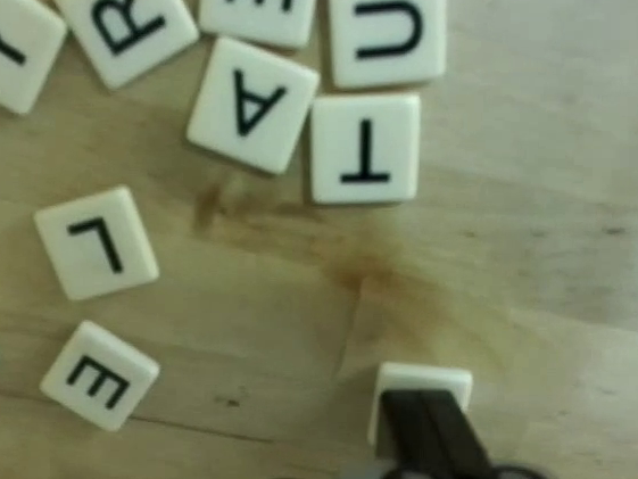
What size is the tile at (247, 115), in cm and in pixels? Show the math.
Actual span ≈ 1.9 cm
Edge pixels: (232, 157), (270, 54)
Apparent span = √((270 − 232)² + (157 − 54)²) = 110 px
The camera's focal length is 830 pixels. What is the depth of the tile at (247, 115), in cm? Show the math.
Distance from the camera = focal length × actual span ÷ apparent span = 830 × 1.9 ÷ 110 = 14.3 cm
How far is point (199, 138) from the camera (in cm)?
14.9
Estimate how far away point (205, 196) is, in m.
0.157
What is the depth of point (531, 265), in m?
0.160
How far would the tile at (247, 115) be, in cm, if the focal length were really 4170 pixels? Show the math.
Distance from the camera = focal length × actual span ÷ apparent span = 4170 × 1.9 ÷ 110 = 72.0 cm
